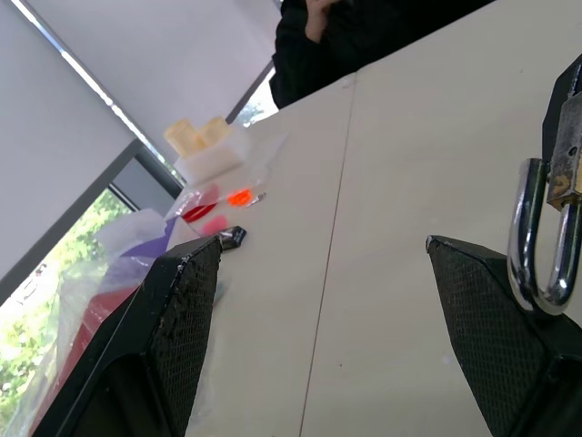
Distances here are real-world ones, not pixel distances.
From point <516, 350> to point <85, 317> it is 36.5 centimeters.
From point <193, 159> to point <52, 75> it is 42.0 centimeters.
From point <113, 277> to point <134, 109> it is 73.0 centimeters.
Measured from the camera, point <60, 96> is 81.2 centimeters away.
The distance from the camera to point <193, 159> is 72.3 centimeters.
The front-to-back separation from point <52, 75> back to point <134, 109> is 14.6 centimeters.
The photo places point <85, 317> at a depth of 33.4 centimeters.
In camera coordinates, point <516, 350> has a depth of 6.2 centimeters.
